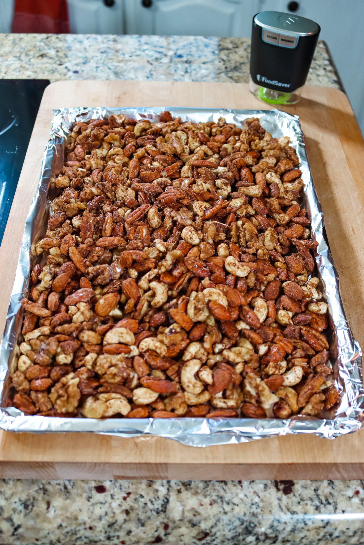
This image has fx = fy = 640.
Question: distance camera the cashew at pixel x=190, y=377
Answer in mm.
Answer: Its depth is about 473 millimeters.

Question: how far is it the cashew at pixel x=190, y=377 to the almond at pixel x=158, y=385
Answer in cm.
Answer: It's about 2.4 centimeters.

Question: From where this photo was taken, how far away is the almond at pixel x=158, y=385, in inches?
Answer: Close to 18.5 inches.

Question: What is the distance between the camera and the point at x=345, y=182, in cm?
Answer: Roughly 64.0 centimeters from the viewpoint.

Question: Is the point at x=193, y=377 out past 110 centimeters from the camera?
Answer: no

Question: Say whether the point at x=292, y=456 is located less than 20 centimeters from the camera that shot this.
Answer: no

